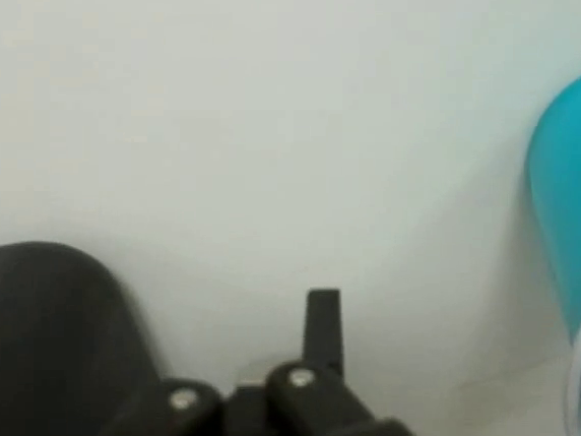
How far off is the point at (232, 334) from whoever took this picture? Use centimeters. Estimated at 28.4 cm.
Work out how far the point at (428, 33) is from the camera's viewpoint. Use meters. 0.229 m.
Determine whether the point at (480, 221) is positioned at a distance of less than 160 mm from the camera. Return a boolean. false
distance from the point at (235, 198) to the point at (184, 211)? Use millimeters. Best guess: 19 mm.
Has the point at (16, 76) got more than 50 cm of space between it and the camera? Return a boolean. false
